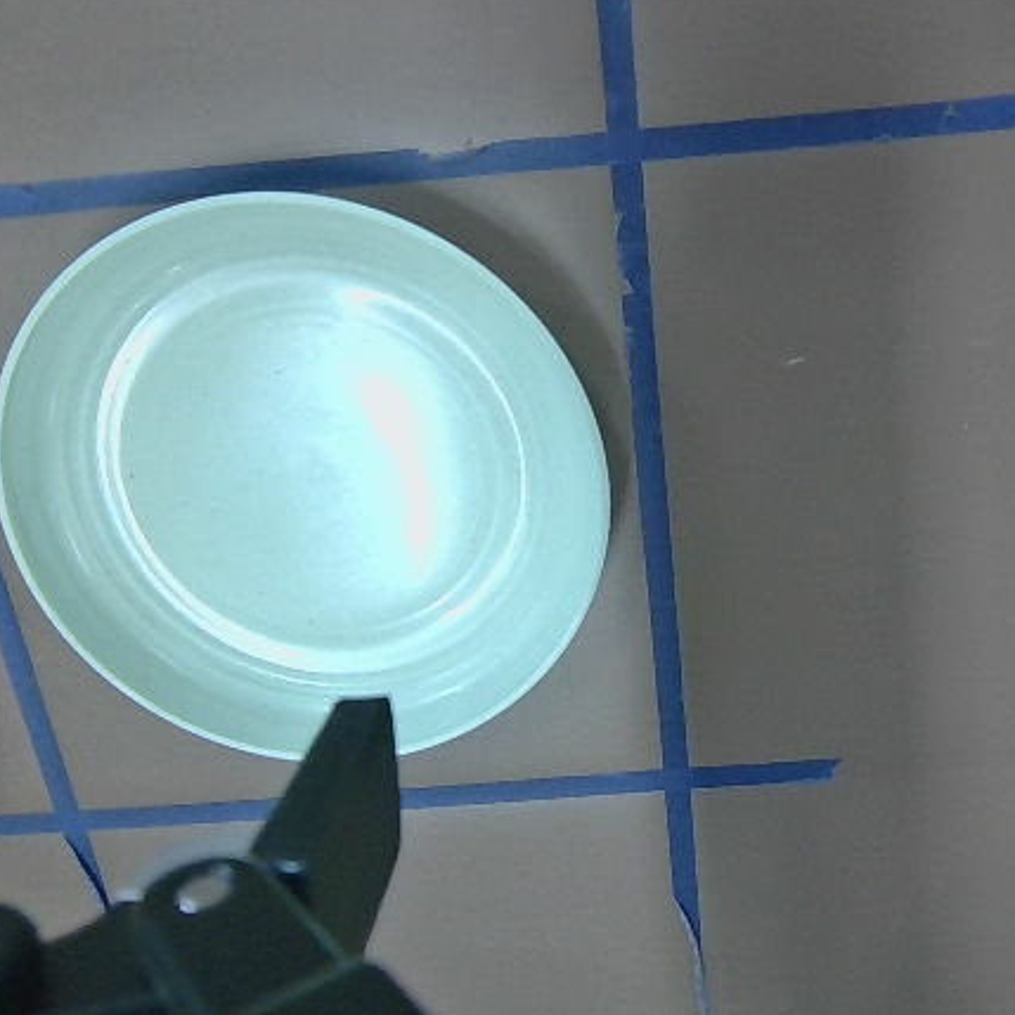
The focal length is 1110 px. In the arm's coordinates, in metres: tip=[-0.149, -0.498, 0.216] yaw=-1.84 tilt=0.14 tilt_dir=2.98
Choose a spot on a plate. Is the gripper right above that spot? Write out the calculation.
Plate: at (294, 472)
Where the gripper would land: (683, 353)
Offset right in the picture ≈ -0.132 m
Offset up in the picture ≈ -0.037 m
Picture right, in the arm's axes = (cos(yaw), sin(yaw)) = (cos(-1.84), sin(-1.84)) = (-0.266, -0.964)
Picture up, in the arm's axes = (-sin(yaw), cos(yaw)) = (0.964, -0.266)
Move = offset right × picture right + offset up × picture up = -0.132 × (-0.266, -0.964) + (-0.037) × (0.964, -0.266) = (-0.001, 0.137) m
Goal = tip + move = (-0.149, -0.498) + (-0.001, 0.137) = (-0.150, -0.361) m
Length of the move = √((-0.001)² + 0.137²) = 0.137 m
Lined up (within 0.02 m)? 0.137 ≥ 0.02, so no
